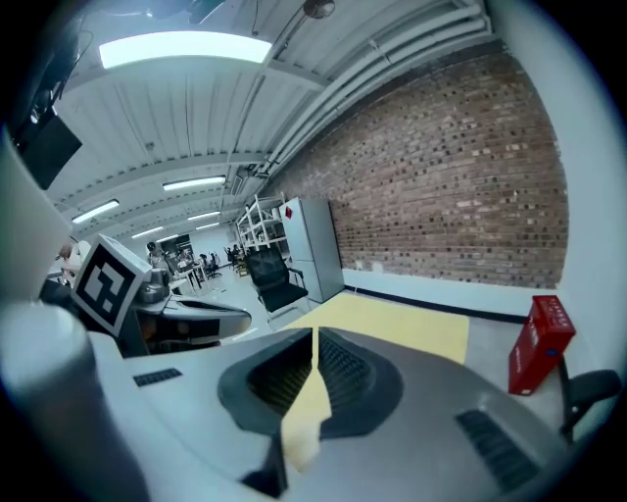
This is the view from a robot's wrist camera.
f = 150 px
[request] Report the point-to-point distance between point (265, 195) and point (365, 272). I need it in metres. A rough figure will do. Digits only.
[reply] 3.2
[request] Work out how far point (349, 288) is from the camera's viewpoint. I need it in metres. A rough figure will do. Digits only.
[reply] 2.2
[request] How far is point (217, 201) beyond point (280, 272) as seen from the camera? I need it in metres. A rough figure will do. Digits only.
[reply] 2.2
[request] From the camera, how far is point (365, 272)? I need it in metres. A rough figure will do. Digits only.
[reply] 1.9
[request] Looking at this photo, what's the depth of point (257, 144)? I need it in metres. A rough figure will do. Digits only.
[reply] 2.2
[request] What's the difference between how far point (265, 195) is and how far point (243, 183) is from the camera? I need it in metres. A rough figure will do. Digits only.
[reply] 0.6
[request] Distance between point (217, 201) and point (257, 144) please
I need it in metres. A rough figure will do. Digits only.
[reply] 2.7
